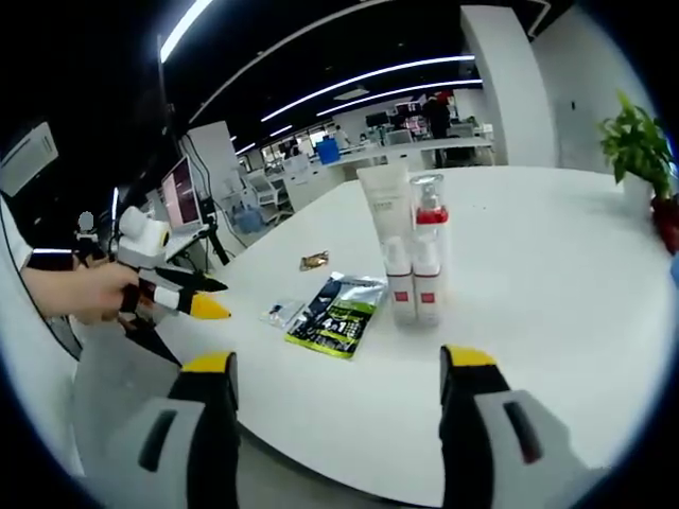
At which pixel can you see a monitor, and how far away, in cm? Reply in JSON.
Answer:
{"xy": [178, 196], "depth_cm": 62.6}

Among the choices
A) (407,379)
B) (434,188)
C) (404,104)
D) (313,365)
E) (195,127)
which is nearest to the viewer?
(407,379)

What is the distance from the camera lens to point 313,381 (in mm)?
228

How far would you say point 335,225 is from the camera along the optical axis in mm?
656

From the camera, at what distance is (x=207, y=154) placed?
3.696 m

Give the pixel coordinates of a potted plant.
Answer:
(636,133)

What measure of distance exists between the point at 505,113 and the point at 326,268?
262.1 cm

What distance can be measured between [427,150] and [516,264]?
2.260 m

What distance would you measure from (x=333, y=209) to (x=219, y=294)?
1.638 ft

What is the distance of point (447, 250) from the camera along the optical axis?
23.9cm

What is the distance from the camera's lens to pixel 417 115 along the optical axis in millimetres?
3820

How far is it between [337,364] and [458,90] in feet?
20.424

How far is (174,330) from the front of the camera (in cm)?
39.4

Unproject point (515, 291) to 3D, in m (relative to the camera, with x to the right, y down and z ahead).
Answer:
(0.249, 0.054, 0.237)

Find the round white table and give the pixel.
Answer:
[552,264]

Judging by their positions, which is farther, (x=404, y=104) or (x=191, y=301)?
(x=404, y=104)

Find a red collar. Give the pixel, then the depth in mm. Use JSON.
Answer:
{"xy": [429, 216], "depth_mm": 228}

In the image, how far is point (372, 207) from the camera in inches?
10.16

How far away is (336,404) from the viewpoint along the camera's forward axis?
194 millimetres

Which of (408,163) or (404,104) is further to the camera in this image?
(404,104)

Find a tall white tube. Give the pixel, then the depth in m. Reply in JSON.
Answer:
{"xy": [383, 208], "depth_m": 0.251}

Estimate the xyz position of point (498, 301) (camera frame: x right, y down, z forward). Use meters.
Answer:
(0.215, 0.065, 0.237)
